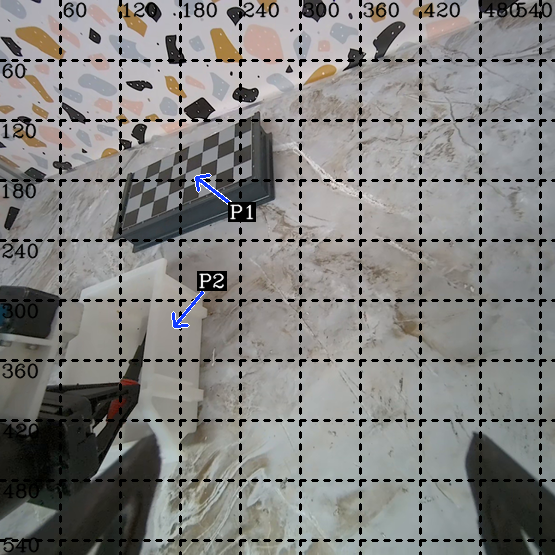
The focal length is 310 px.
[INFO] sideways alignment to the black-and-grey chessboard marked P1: 15.9 cm to the left
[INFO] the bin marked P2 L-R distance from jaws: 13.9 cm to the left
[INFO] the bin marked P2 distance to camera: 31.8 cm
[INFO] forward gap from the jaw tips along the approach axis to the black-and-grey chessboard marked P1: 38.7 cm
